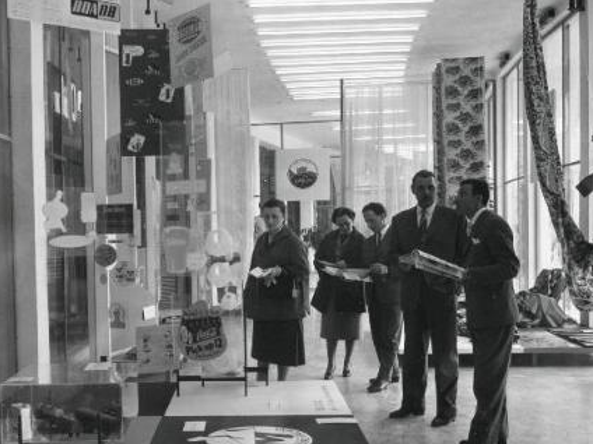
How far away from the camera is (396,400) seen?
20.1 feet

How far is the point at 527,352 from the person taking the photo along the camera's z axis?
7701 millimetres

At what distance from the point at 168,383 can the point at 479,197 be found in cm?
233

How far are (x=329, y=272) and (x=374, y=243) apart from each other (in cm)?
50

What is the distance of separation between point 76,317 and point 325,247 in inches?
90.6

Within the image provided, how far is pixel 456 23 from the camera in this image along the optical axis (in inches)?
409

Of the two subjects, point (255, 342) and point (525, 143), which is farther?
point (525, 143)

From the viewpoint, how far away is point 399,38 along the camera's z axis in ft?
35.2

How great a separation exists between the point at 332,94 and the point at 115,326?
9.62 meters

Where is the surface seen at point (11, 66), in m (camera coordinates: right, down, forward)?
(-1.91, -1.05, 5.49)

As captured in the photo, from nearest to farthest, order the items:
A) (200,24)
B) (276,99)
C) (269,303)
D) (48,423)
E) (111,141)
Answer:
(48,423), (200,24), (269,303), (111,141), (276,99)

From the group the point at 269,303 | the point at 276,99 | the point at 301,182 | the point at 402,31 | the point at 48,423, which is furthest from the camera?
the point at 276,99

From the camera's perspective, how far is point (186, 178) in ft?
17.2

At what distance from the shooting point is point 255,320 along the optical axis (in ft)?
19.5

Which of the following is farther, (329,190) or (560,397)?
(329,190)

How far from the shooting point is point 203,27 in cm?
492

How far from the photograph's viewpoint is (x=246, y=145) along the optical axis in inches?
360

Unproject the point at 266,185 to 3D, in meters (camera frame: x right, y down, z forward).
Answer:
(-0.52, -0.65, 14.26)

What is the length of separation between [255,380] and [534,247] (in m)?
7.73

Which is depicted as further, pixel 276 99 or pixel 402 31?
pixel 276 99

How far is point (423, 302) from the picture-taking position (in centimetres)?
533

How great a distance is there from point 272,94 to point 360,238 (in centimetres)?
811

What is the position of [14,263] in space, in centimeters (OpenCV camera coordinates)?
(-193, 28, 561)
